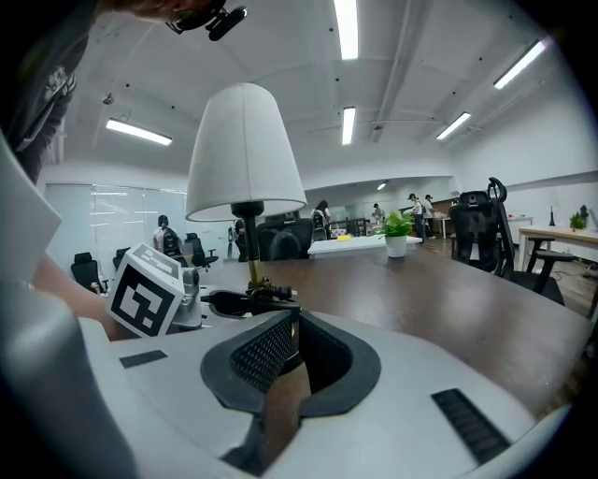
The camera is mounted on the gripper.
Q: What's the range from the camera to the spot at pixel (333, 147) in cm?
A: 370.7
Q: For the spot at pixel (364, 152) and the spot at pixel (393, 245), whose distance to the camera is larger?
A: spot at pixel (364, 152)
Q: Distance of the spot at pixel (327, 261) from camera < 160 cm? Write 1 for yes and 0 for no.
A: 1
